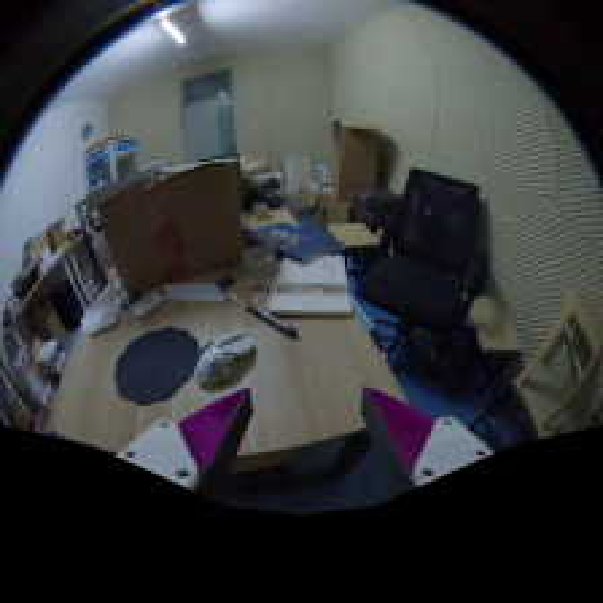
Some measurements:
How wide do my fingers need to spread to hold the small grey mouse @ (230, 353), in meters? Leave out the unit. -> 0.065
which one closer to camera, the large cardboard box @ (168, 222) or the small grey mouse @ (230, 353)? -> small grey mouse
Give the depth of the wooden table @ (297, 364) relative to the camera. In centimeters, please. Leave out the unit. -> 40.1
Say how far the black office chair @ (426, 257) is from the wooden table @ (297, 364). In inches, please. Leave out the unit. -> 45.3
